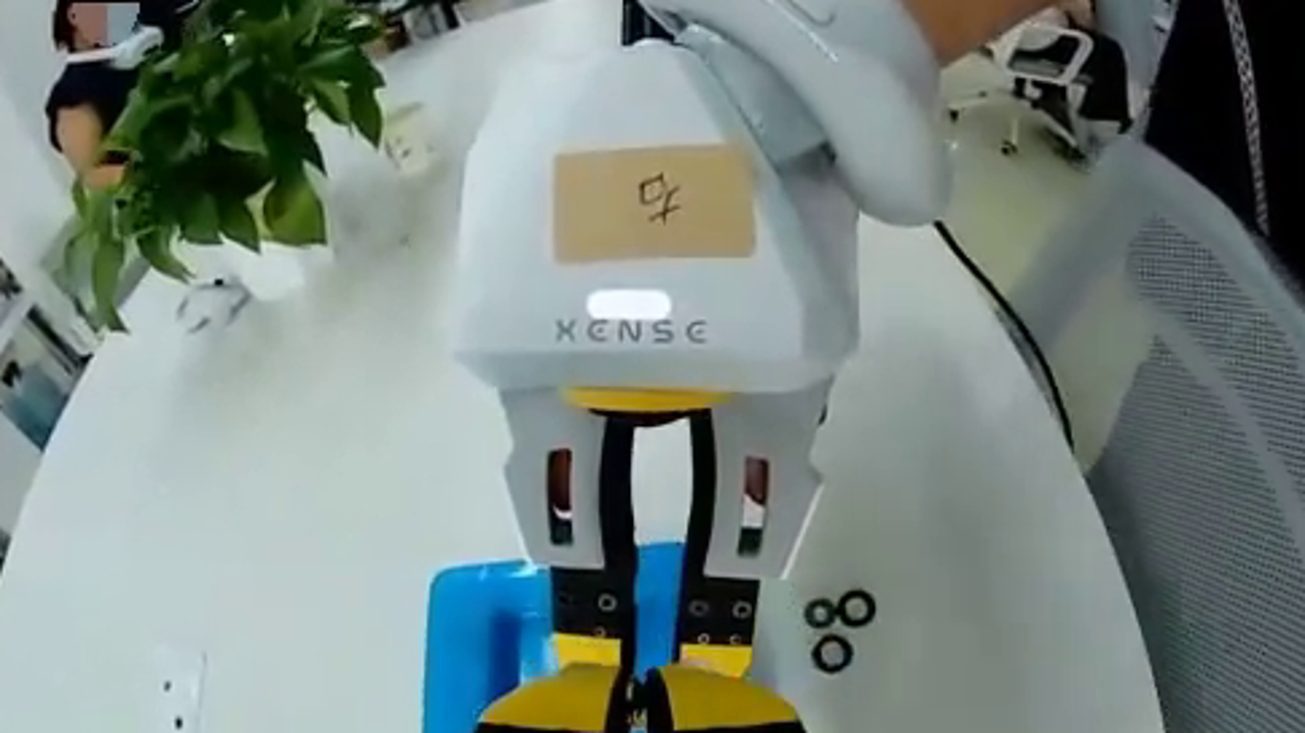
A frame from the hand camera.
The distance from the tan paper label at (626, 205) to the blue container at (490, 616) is 244mm.
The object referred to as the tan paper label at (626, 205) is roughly 25mm long.
